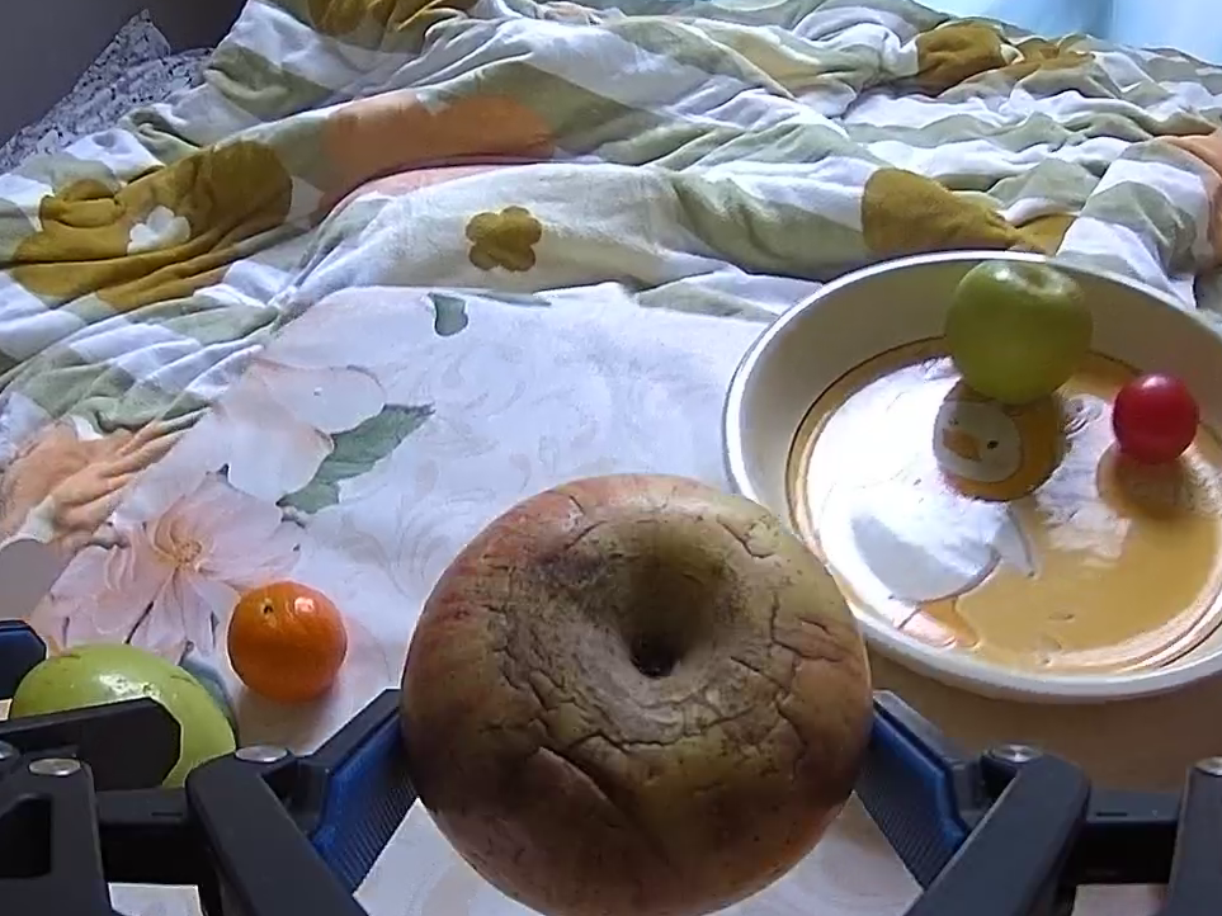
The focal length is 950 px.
<question>Would a computed width ratio of the big wrinkled apple at [636, 689] over the cherry tomato at [1151, 409] above one be a mistake?</question>
<answer>no</answer>
<question>If the length of the cherry tomato at [1151, 409] is found by multiplying the length of the big wrinkled apple at [636, 689] by some factor, would a factor bigger than 1 be wrong?</question>
<answer>yes</answer>
<question>If a person has spotted the cherry tomato at [1151, 409], is looking rightward in the picture the right advice for finding the big wrinkled apple at [636, 689]?</question>
<answer>no</answer>
<question>If a detector's box slid from the cherry tomato at [1151, 409] onto the big wrinkled apple at [636, 689] by mistake, did it slide right or left?</question>
<answer>left</answer>
<question>Which vertical line of a 3x3 composition grid lies farther from the duck-printed plate at [1116, 580]: left or right?</question>
<answer>left</answer>
